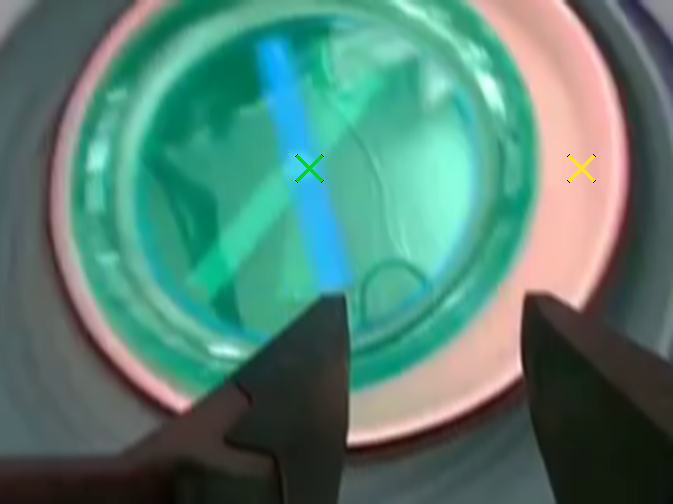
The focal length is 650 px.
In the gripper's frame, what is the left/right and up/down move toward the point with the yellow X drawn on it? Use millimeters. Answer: 54 mm right, 4 mm up.
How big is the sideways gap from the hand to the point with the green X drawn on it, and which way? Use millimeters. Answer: 31 mm left.
